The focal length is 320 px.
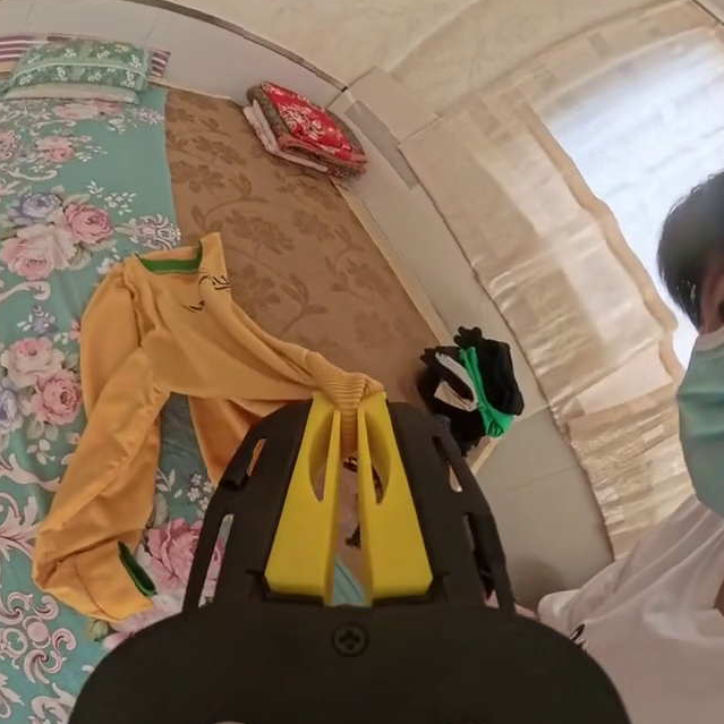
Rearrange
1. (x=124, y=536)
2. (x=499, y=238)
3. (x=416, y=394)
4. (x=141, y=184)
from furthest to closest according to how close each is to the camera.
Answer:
(x=499, y=238) → (x=416, y=394) → (x=141, y=184) → (x=124, y=536)

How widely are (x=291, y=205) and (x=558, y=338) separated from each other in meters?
1.162

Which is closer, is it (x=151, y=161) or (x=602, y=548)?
(x=151, y=161)

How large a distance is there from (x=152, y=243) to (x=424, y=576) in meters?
0.769

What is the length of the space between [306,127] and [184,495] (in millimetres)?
1500

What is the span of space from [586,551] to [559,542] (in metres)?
0.169

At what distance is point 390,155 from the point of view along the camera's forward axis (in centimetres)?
145.4

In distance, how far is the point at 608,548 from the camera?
3.775ft

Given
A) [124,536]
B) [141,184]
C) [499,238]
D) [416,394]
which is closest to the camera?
[124,536]

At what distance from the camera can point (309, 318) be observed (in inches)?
32.79

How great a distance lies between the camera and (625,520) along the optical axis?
1.055 m

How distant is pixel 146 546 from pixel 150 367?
10.05 inches

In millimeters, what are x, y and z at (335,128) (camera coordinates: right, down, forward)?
(-129, -1189, 1381)

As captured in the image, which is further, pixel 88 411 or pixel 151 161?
pixel 151 161

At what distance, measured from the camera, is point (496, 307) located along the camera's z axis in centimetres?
128.1

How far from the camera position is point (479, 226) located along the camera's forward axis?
1.281 metres

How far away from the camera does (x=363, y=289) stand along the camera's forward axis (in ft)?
3.600

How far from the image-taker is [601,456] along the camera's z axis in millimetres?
1133

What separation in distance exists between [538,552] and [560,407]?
848 millimetres

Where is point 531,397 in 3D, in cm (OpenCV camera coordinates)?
(74.1, 13.9, 126.0)

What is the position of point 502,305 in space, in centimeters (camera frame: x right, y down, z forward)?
(59.5, -25.0, 126.9)

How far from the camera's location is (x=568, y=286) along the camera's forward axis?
3.722 ft

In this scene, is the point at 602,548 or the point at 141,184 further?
the point at 602,548
